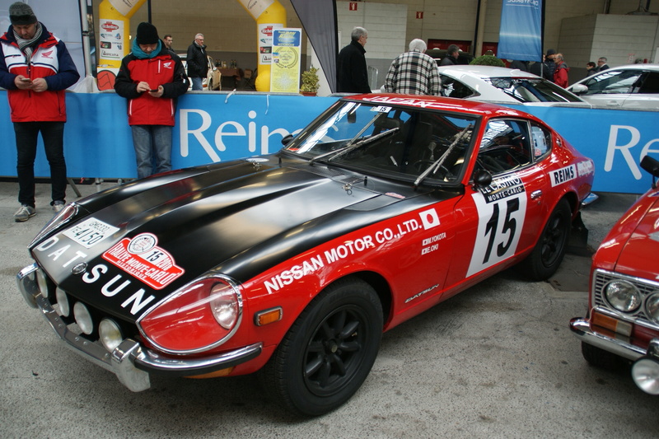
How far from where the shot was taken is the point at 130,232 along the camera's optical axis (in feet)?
8.50

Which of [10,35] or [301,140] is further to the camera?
[10,35]

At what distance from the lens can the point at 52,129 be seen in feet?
17.2

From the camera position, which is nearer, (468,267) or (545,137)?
(468,267)

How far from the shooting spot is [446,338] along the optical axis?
3.34 m

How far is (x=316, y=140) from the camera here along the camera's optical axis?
12.4ft

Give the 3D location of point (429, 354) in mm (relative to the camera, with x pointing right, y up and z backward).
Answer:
(595, -804, -3146)

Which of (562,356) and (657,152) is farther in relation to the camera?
(657,152)

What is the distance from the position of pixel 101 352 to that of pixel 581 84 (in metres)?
9.72

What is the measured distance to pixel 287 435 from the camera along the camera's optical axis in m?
2.41

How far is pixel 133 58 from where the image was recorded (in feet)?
17.8

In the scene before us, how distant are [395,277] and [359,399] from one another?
2.12 ft

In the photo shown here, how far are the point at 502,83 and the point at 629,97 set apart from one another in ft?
9.41

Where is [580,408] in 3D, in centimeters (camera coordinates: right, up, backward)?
(129, -97, -272)

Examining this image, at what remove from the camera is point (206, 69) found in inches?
473

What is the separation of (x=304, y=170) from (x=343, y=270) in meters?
1.16

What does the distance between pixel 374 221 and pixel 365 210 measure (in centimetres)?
12

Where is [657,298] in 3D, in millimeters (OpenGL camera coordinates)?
(1473, -355, -2373)

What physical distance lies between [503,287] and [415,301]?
1553mm

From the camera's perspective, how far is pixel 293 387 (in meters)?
2.31

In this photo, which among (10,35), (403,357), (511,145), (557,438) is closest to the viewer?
(557,438)

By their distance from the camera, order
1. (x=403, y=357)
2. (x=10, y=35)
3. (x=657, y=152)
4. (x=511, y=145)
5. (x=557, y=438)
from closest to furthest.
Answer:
(x=557, y=438), (x=403, y=357), (x=511, y=145), (x=10, y=35), (x=657, y=152)

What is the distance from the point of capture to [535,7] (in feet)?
37.8
